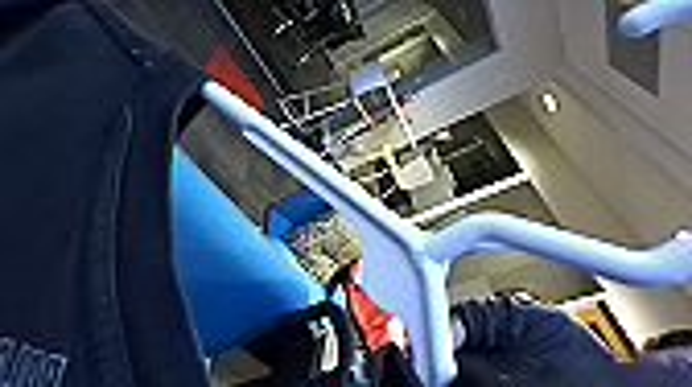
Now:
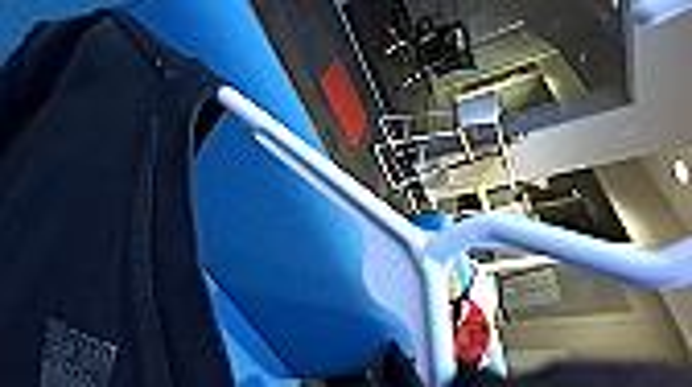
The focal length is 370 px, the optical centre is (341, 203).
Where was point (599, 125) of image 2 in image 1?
[476, 73]
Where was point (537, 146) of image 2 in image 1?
[428, 102]
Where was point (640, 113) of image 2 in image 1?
[506, 57]
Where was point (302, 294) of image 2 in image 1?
[183, 272]
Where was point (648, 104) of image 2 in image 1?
[511, 48]
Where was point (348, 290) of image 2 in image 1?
[223, 258]
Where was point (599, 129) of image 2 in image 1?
[477, 77]
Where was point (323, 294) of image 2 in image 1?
[202, 268]
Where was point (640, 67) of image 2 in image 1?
[498, 16]
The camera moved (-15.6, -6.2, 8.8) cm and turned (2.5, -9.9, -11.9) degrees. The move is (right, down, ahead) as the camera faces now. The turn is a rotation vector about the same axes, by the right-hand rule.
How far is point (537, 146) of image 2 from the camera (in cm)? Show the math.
In image 1: (428, 102)
Lens distortion: small
Corrected for the turn = (428, 102) rotated by (-2.5, 9.9, 11.9) degrees = (516, 141)
Disparity in x = 516 - 537 = -21 px
Pixels from centre = 516 - 341 = 175 px
Depth = (focal length · move right - pixels from centre · move ahead) / disparity = (370 · (-15.6) - 175 · 8.8) / (-21) = (-5772 - 1540) / (-21) = -7312 / (-21) = 348.2 cm
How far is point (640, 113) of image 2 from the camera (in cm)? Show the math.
In image 1: (506, 57)
Lens distortion: small
Corrected for the turn = (506, 57) rotated by (-2.5, 9.9, 11.9) degrees = (615, 108)
Disparity in x = 615 - 640 = -25 px
Pixels from centre = 615 - 341 = 274 px
Depth = (focal length · move right - pixels from centre · move ahead) / disparity = (370 · (-15.6) - 274 · 8.8) / (-25) = (-5772 - 2411.2) / (-25) = -8183.2 / (-25) = 327.3 cm
